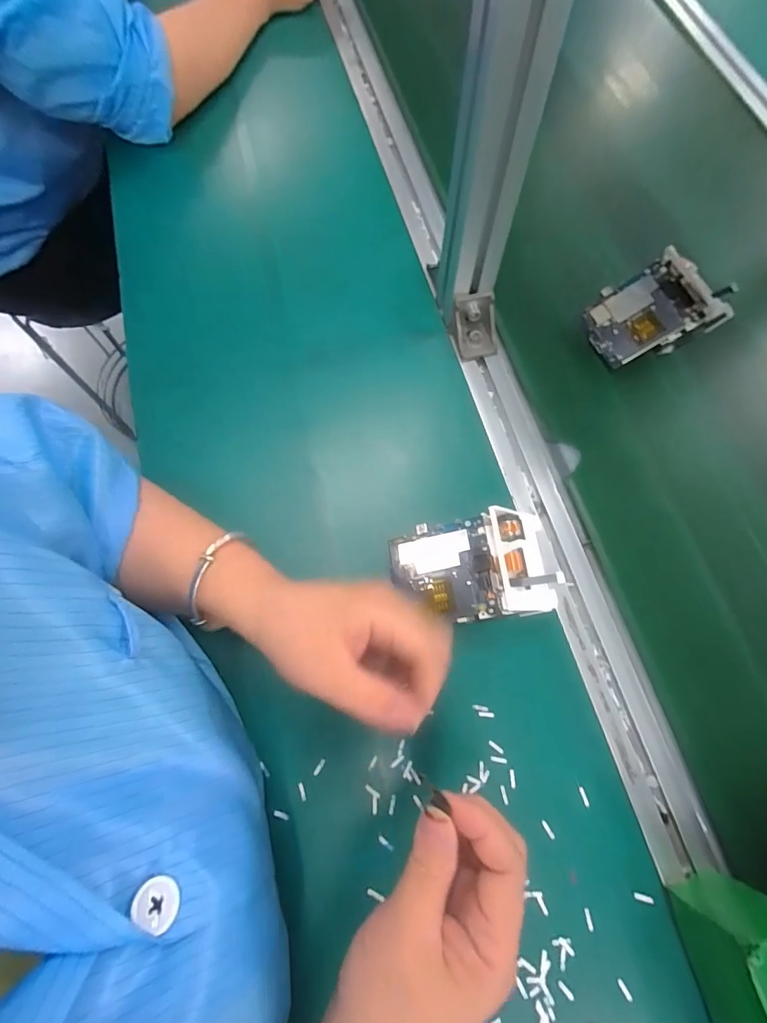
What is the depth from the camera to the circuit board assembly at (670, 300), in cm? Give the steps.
Opposite edges: (610, 367), (734, 285)
Physical size parallel to the image plane ≈ 13.8 cm
Size in pixels = √((734 - 610)² + (367 - 285)²) = 149 px
Focal length ≈ 470 px
Distance = focal length · physical size / size in pixels = 470 · 13.8 / 149 = 43.5 cm
